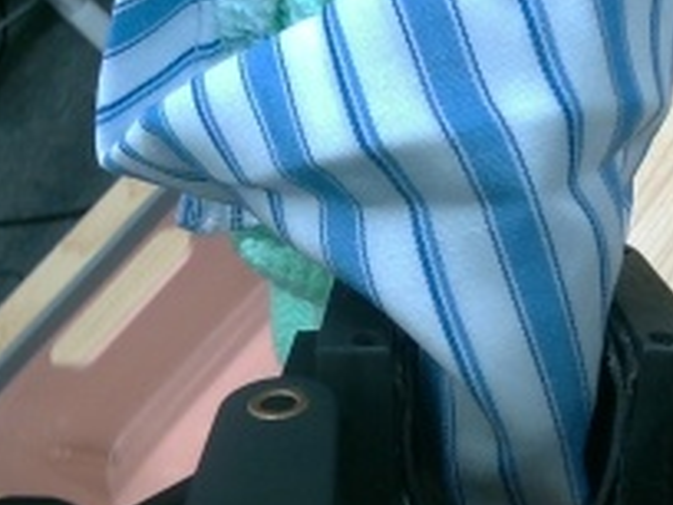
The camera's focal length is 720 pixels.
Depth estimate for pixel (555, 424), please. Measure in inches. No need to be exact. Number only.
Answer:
3
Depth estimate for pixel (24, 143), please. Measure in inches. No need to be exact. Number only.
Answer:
67
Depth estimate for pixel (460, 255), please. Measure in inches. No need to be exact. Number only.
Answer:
3
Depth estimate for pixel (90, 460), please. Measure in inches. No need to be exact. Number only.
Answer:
15
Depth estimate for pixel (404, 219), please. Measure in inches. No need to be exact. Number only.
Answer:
3
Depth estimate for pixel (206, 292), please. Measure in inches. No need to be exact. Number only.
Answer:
15
